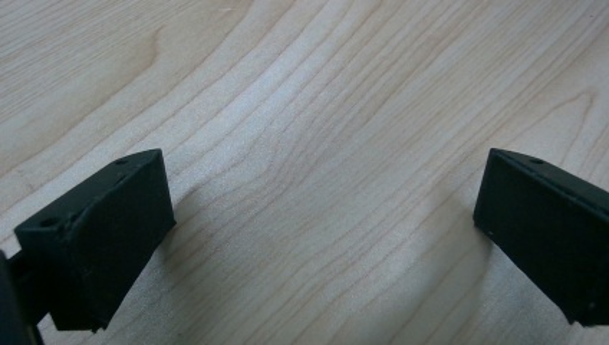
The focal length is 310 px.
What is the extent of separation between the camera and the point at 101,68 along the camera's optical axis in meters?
0.117

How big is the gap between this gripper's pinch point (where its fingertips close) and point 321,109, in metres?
0.019

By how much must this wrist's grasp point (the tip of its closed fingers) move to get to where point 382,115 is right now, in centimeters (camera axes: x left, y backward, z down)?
(-2.3, -0.4, -1.6)

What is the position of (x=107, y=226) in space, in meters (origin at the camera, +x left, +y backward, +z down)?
(0.038, -0.059, 0.010)

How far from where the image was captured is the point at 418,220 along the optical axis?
0.326ft

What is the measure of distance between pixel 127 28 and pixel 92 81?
0.027 m

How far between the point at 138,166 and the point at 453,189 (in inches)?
3.67

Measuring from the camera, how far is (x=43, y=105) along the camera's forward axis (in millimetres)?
111

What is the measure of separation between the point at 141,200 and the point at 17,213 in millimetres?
61

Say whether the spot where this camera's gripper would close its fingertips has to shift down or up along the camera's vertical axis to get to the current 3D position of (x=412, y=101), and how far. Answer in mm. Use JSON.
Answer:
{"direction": "up", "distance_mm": 21}

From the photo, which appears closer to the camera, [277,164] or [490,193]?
[490,193]

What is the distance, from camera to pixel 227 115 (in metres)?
0.111

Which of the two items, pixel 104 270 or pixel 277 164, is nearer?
pixel 104 270

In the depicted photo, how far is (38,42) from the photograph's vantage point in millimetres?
121

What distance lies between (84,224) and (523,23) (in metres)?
0.164

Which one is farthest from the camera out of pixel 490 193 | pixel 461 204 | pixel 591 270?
pixel 461 204

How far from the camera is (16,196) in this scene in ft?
0.326

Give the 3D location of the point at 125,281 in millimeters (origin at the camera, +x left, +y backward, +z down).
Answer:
(37, -64, 22)

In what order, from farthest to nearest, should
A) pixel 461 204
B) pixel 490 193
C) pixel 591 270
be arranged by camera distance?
pixel 461 204
pixel 490 193
pixel 591 270

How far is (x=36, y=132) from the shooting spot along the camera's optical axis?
10.7 centimetres

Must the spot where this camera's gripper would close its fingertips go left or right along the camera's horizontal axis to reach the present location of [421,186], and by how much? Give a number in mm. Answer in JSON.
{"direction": "right", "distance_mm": 34}

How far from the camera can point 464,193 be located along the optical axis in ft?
0.337

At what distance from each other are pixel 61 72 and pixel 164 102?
0.141 ft

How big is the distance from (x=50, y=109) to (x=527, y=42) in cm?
18.3

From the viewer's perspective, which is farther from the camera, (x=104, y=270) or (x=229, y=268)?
(x=229, y=268)

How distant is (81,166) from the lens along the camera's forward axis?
0.104 m

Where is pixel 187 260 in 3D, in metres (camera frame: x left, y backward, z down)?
(0.036, -0.094, 0.027)
